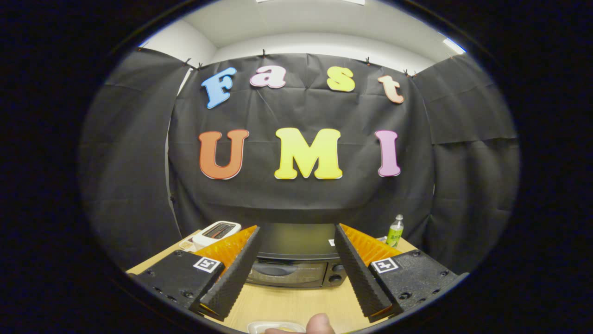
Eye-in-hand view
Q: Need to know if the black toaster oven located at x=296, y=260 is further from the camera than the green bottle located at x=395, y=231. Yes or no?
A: No.
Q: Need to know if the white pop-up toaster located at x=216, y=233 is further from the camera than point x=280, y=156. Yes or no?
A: No.
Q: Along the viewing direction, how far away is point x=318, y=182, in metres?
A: About 0.735 m.
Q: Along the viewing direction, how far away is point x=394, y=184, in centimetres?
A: About 73.7 cm.
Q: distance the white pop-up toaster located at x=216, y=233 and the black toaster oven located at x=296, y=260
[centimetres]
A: About 33.2 cm.
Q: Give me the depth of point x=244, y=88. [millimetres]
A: About 753 mm.
